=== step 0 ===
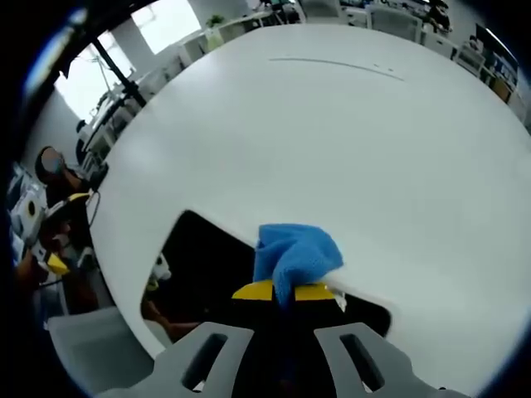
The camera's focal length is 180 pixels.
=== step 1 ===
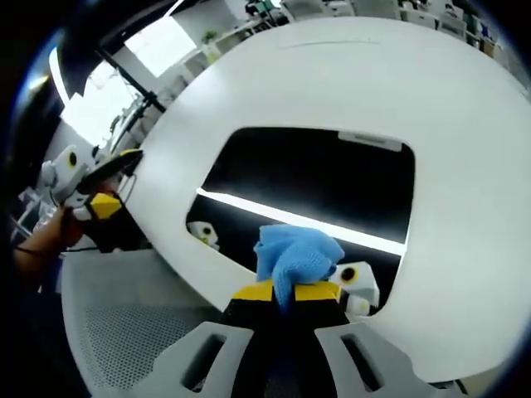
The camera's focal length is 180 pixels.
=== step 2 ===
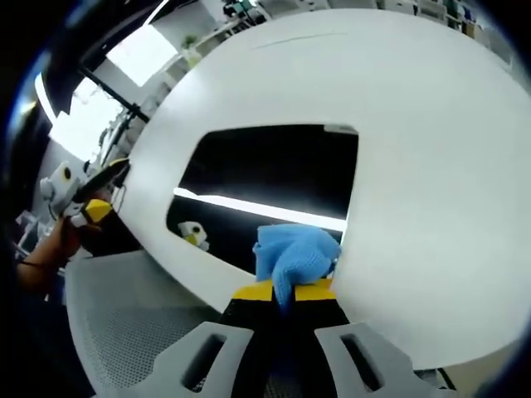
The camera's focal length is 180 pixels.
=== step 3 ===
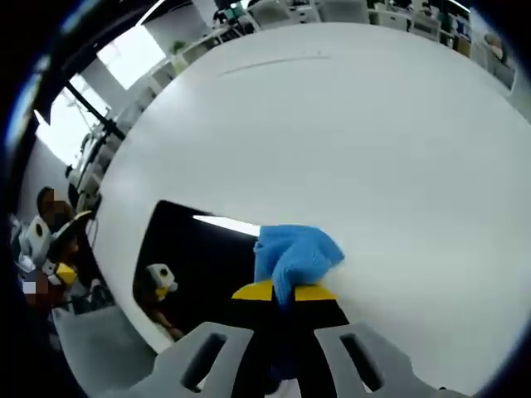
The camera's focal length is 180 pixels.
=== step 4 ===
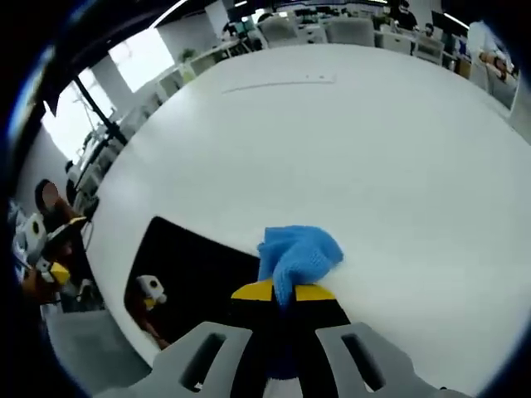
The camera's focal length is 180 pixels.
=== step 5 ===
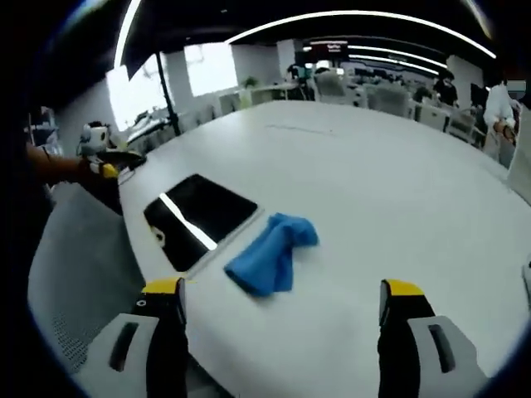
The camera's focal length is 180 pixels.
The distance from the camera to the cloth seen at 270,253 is 18 centimeters.
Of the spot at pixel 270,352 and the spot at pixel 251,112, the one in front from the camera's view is the spot at pixel 270,352.
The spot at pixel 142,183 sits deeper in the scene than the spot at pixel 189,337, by 30 centimeters.
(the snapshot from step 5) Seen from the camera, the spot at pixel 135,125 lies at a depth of 159 centimeters.
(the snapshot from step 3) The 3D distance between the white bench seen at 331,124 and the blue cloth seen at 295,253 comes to 16 centimeters.
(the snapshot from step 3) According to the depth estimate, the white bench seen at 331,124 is 18 centimeters from the camera.
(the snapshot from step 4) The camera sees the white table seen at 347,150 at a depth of 19 centimeters.
